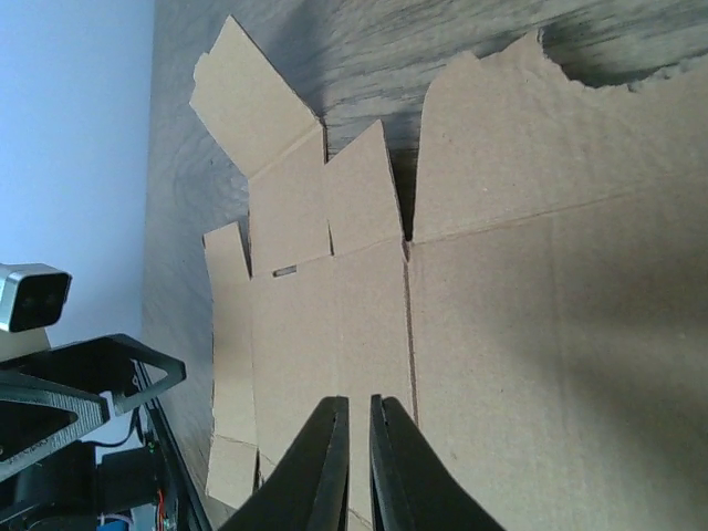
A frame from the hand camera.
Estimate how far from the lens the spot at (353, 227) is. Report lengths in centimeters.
18.1 cm
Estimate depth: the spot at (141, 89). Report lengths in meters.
0.689 m
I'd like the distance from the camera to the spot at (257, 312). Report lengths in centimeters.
27.0 cm
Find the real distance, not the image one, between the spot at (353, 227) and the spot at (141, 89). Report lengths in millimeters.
668 mm
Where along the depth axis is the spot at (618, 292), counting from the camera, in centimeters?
9.5 cm
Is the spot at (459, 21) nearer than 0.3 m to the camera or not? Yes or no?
Yes
